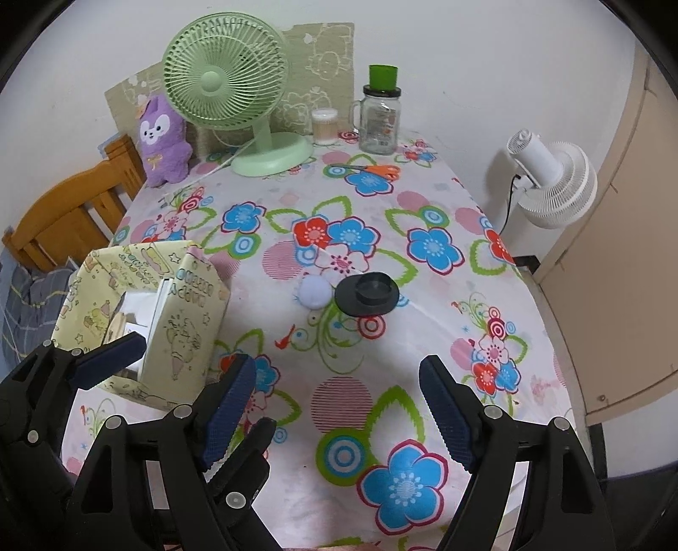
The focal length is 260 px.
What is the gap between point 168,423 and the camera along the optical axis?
0.06 m

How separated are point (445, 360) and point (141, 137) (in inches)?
27.22

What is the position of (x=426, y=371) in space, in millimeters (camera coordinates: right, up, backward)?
(38, -35, -105)

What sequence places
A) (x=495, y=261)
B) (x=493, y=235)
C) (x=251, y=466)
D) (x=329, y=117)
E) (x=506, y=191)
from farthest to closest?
(x=506, y=191)
(x=329, y=117)
(x=493, y=235)
(x=495, y=261)
(x=251, y=466)

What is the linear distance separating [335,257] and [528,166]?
0.58m

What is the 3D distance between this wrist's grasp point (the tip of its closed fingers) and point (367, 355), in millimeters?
132

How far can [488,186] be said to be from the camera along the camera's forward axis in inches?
28.29

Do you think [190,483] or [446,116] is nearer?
[190,483]

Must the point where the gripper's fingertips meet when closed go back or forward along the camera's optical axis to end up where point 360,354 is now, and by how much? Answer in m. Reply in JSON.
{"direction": "forward", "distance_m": 0.126}

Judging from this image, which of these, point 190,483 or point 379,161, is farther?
point 379,161

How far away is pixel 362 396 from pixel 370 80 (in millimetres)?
497

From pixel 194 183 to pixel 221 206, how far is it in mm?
137

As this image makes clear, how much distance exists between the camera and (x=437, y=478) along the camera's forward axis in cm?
18.2

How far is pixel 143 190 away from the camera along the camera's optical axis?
1.546 ft

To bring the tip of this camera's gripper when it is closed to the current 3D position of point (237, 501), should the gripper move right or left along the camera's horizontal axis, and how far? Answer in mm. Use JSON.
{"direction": "left", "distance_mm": 35}

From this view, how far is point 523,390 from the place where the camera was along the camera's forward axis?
0.22 meters

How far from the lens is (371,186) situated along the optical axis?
0.41 meters

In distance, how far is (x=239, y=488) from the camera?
0.230 feet

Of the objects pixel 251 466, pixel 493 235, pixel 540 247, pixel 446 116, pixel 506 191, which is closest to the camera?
pixel 251 466

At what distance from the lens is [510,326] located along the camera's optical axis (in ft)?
0.86

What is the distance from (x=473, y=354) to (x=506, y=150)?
72.2 centimetres

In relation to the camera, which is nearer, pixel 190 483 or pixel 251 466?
pixel 190 483

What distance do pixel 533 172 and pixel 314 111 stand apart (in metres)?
0.56

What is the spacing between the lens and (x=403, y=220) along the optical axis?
1.183 ft

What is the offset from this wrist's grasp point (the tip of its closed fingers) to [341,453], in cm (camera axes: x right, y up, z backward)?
(0.3, -11.1, -7.4)

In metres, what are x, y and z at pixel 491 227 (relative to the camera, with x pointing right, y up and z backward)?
(0.245, 0.099, -0.355)

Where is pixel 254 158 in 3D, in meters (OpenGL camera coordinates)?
(-0.160, 0.257, -0.446)
